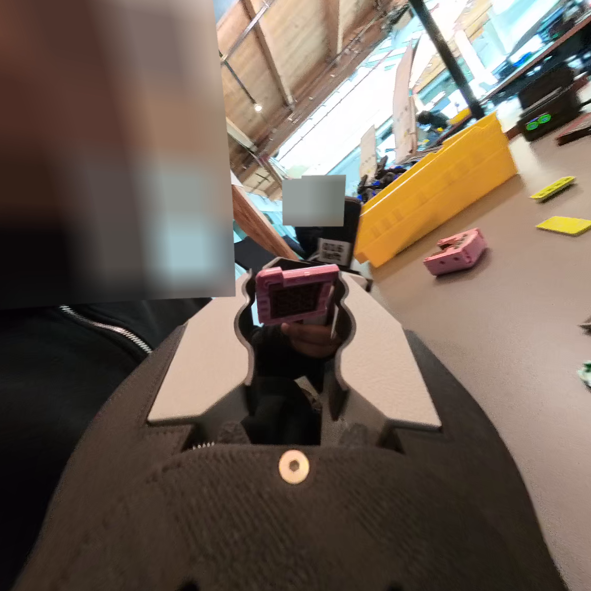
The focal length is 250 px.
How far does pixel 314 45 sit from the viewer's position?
4.381 meters

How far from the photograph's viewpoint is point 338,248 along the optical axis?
306 millimetres

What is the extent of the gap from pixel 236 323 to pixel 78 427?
0.529 ft

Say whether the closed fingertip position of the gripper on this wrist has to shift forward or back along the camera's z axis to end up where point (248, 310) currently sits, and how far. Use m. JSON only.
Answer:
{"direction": "back", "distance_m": 0.050}

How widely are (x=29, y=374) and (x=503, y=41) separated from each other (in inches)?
289.25

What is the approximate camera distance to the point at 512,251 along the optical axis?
24.7 cm

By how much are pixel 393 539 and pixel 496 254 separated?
11.98 inches

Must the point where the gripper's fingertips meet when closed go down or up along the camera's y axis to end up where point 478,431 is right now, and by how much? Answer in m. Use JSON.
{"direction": "down", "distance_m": 0.047}

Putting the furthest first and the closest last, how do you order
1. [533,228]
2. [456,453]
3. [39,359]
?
[533,228] > [39,359] > [456,453]

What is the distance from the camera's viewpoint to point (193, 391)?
0.226ft

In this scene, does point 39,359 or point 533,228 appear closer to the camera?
point 39,359

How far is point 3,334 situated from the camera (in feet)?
0.573

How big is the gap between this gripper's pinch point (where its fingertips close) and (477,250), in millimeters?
228

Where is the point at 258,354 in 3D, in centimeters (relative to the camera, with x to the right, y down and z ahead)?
(-5.6, 8.9, 37.6)

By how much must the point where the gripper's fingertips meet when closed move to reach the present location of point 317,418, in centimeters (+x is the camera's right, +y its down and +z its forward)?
(2.3, 14.4, 10.8)

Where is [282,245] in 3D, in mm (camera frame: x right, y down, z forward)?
(-106, -399, 1965)

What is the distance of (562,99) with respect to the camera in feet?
1.396

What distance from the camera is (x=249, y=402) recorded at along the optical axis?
7.4cm

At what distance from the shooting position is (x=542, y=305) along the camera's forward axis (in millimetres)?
173

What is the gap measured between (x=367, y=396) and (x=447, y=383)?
25 millimetres

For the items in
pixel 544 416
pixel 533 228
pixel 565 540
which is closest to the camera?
pixel 565 540

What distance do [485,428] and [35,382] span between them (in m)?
0.246

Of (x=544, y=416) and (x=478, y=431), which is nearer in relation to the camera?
(x=478, y=431)

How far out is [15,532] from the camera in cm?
12.5

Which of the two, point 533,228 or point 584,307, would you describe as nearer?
point 584,307

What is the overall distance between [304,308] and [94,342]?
0.187 meters

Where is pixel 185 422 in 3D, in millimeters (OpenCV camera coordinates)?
(-27, 32, 62)
